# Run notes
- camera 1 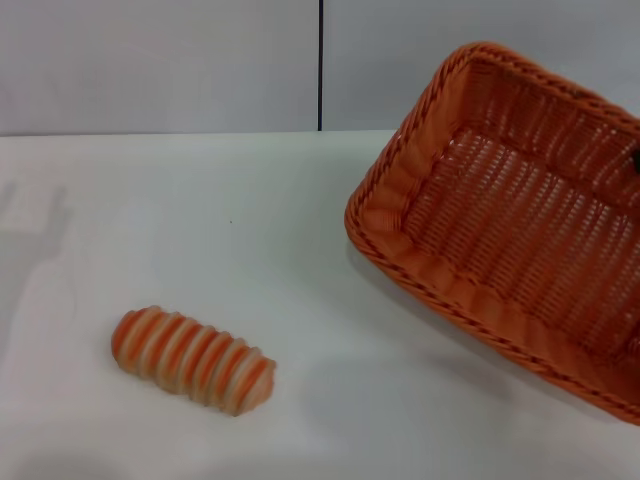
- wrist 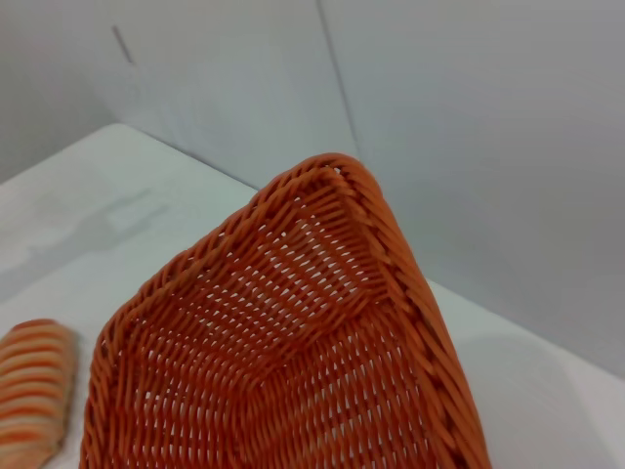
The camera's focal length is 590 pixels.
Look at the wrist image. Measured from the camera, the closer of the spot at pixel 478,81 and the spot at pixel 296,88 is the spot at pixel 478,81.
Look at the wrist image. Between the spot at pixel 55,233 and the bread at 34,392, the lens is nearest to the bread at 34,392.
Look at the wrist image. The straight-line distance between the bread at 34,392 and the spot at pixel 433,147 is 32.7 cm.
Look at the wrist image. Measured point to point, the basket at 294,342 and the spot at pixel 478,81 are 21.4 cm apart.
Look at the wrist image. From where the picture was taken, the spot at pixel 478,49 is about 28.2 cm away.
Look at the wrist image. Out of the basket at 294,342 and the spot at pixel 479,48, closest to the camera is the spot at pixel 479,48.
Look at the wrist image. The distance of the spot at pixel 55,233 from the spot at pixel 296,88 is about 37.8 cm.
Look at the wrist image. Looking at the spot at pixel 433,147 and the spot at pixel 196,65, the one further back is the spot at pixel 196,65.
